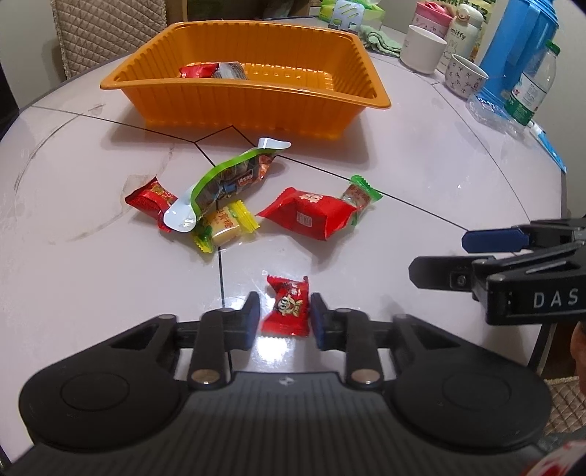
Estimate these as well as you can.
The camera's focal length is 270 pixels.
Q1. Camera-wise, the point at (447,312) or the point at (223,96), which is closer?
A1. point at (447,312)

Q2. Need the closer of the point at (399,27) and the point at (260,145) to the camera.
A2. point at (260,145)

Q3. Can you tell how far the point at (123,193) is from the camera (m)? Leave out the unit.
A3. 0.21

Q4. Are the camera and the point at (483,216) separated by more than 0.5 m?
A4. no

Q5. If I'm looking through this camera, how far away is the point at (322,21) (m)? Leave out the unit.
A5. 0.55

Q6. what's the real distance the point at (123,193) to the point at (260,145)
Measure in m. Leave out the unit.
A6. 0.13

